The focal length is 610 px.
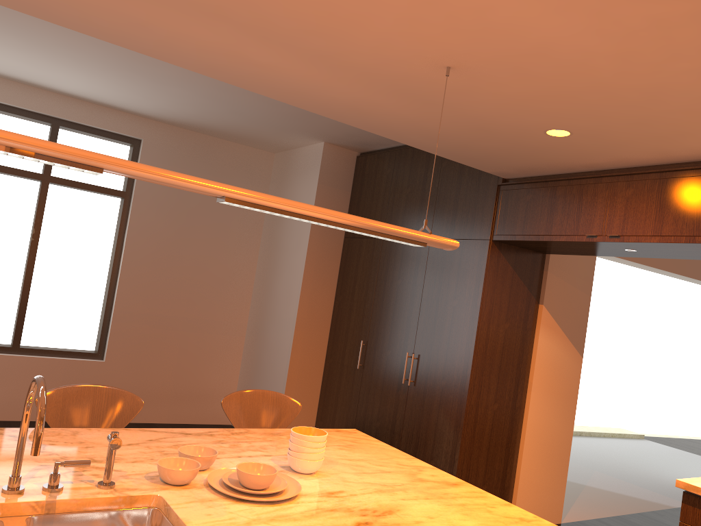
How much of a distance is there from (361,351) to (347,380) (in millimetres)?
334

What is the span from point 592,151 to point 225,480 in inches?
104

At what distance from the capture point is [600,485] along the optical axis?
20.9ft

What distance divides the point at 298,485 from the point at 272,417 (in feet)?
3.40

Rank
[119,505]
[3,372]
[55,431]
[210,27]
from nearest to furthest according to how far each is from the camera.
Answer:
[119,505]
[55,431]
[210,27]
[3,372]

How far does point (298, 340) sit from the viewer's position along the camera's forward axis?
578cm

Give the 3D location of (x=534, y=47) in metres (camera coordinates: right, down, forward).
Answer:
(0.68, -0.79, 2.24)

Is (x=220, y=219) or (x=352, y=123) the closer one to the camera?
(x=352, y=123)

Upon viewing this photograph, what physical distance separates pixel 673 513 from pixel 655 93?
15.9 feet

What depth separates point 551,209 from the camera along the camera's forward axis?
403 cm

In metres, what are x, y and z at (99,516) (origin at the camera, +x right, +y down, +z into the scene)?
(-0.71, 0.72, 1.72)

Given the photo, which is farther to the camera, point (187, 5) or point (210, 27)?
point (210, 27)

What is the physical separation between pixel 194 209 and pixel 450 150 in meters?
3.30

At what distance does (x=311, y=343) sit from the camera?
587 centimetres

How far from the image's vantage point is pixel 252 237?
21.7ft

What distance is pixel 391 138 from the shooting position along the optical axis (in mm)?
3791

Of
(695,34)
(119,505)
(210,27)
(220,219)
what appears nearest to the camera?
(119,505)

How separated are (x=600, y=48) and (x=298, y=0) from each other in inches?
42.9

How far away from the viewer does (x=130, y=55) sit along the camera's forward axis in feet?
13.9

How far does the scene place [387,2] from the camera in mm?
2072

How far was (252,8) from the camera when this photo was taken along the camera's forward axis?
2277 millimetres

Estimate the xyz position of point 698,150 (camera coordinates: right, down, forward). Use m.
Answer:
(1.79, -0.58, 3.12)
